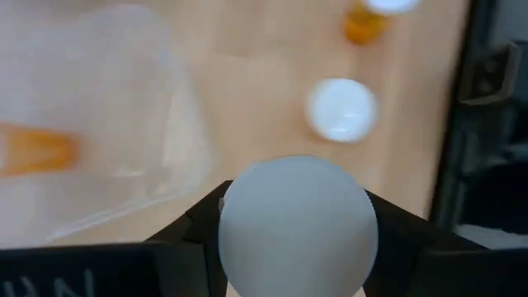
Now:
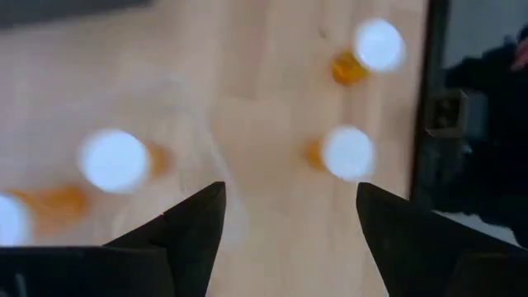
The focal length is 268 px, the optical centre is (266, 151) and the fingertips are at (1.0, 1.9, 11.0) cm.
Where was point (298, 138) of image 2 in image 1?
[296, 100]
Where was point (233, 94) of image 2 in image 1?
[225, 52]
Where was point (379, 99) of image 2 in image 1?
[401, 61]
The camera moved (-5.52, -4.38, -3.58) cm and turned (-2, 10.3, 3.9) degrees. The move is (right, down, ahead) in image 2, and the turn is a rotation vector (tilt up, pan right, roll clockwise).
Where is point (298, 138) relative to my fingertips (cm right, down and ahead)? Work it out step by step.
Match in image 1: (296, 100)
Lens distortion: small
Without the rotation = (296, 100) rotated by (2, -10.3, -3.9) degrees = (244, 90)
Shift in x = 244 - 298 = -54 px
Pixels from centre = 244 - 266 = -22 px
Depth = (focal length * move right - pixels from centre * move ahead) / shift = (268 * (-5.52) - (-22) * (-3.58)) / (-54) = (-1479.36 - 78.76) / (-54) = -1558.12 / (-54) = 28.9 cm
Right of the camera = (x - centre x) * depth / focal length = (298 - 266) * 28.9 / 268 = 3.5 cm
Down from the camera = (y - centre y) * depth / focal length = (138 - 151) * 28.9 / 268 = -1.4 cm
From the fingertips = (right, down, depth) - fingertips = (3.5, -1.4, 28.9) - (1.0, 1.9, 11.0) = (2.5, -3.3, 17.9) cm
If I closed now, would that point be between the fingertips? no
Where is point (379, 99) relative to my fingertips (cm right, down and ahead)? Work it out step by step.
Match in image 1: (401, 61)
Lens distortion: small
Without the rotation = (401, 61) rotated by (2, -10.3, -3.9) degrees = (340, 50)
Shift in y = 50 - 99 = -49 px
Pixels from centre = 50 - 151 = -101 px
Depth = (focal length * move down - pixels from centre * move ahead) / shift = (268 * (-4.38) - (-101) * (-3.58)) / (-49) = (-1173.84 - 361.58) / (-49) = -1535.42 / (-49) = 31.3 cm
Right of the camera = (x - centre x) * depth / focal length = (379 - 266) * 31.3 / 268 = 13.2 cm
Down from the camera = (y - centre y) * depth / focal length = (99 - 151) * 31.3 / 268 = -6.1 cm
From the fingertips = (right, down, depth) - fingertips = (13.2, -6.1, 31.3) - (1.0, 1.9, 11.0) = (12.2, -8.0, 20.3) cm
If I closed now, would that point be between the fingertips? no
